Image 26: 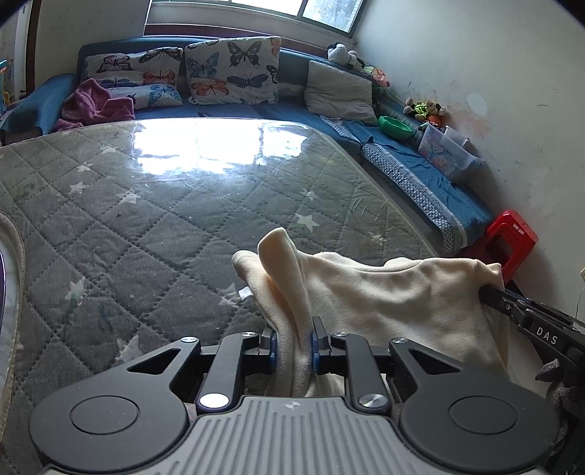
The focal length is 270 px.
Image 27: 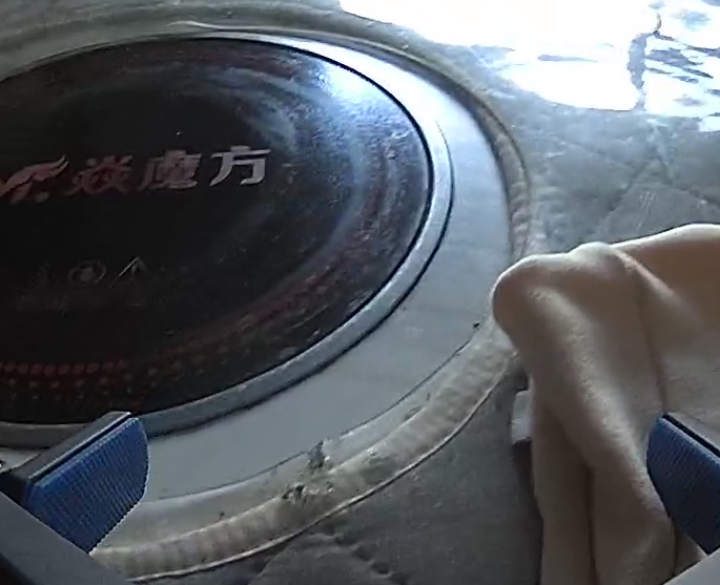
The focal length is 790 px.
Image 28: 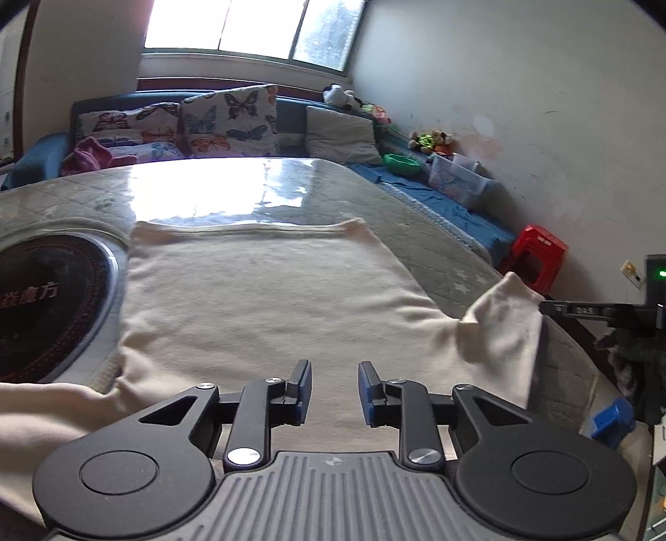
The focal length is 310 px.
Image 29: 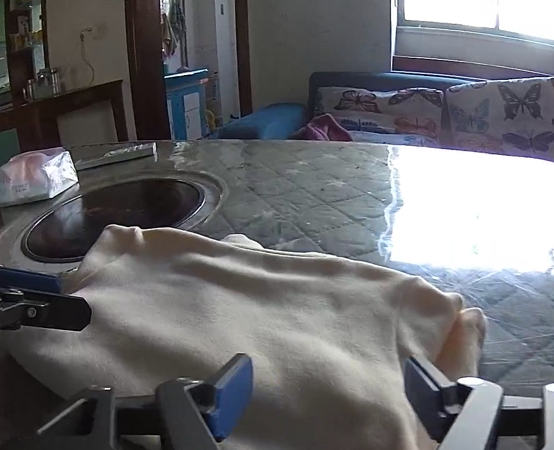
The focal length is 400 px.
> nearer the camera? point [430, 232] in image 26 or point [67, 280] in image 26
Point [67, 280] in image 26 is the nearer one.
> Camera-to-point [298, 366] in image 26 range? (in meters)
Somewhere near 0.135 m.
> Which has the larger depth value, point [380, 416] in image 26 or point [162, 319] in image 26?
It would be point [162, 319] in image 26.
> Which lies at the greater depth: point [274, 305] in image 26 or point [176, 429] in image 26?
Point [274, 305] in image 26.
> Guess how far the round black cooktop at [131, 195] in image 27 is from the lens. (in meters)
Close to 0.258 m.
